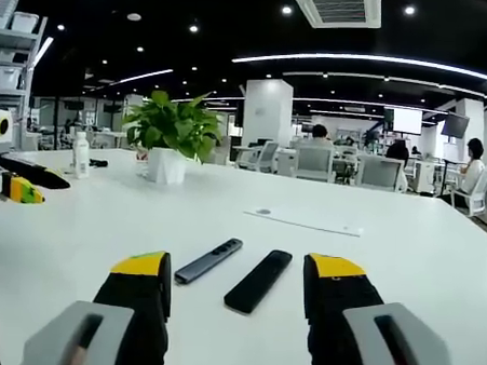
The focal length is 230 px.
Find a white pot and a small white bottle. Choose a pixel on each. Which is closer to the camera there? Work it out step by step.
White pot: pixel (165, 162), depth ≈ 76.5 cm
Small white bottle: pixel (81, 159), depth ≈ 67.5 cm
Depths: 67.5 < 76.5
Closer: small white bottle
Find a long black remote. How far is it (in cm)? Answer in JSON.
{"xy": [249, 292], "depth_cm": 23.4}
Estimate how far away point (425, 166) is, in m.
3.82
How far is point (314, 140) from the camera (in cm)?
271.5
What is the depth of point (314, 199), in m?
0.72
